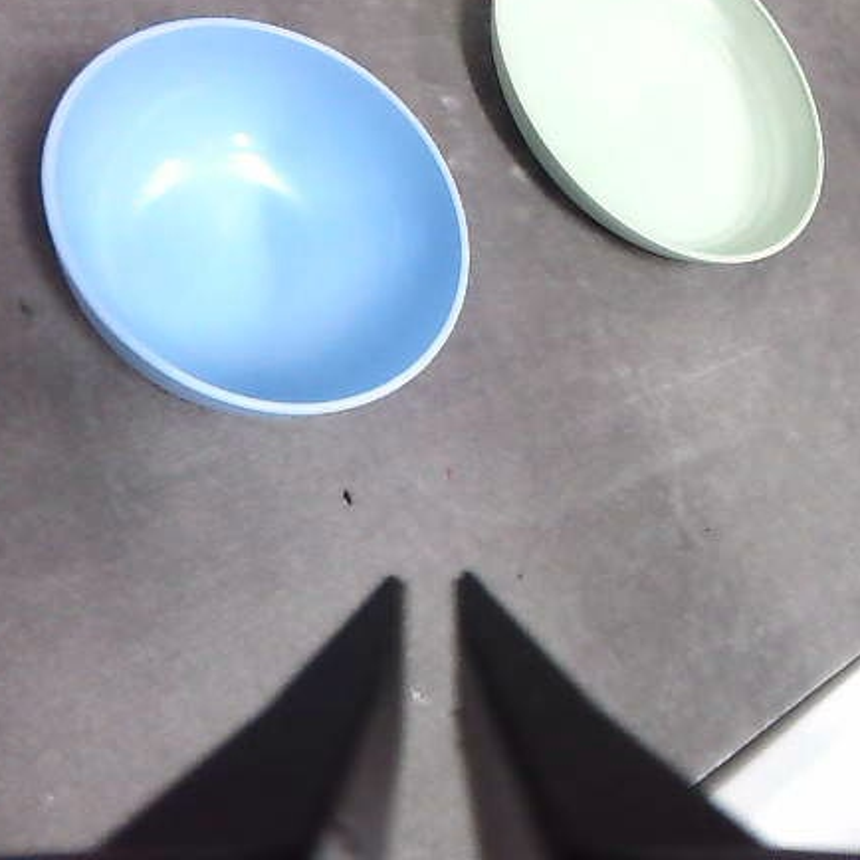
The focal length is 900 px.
Quick check: fingertips to the blue bowl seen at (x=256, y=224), along the approach axis, how far?
=> about 22.7 centimeters
To get the tool pointing straight at the blue bowl, which way do I go and by how much?
=> left by 6.6 centimeters, up by 1.0 centimeters
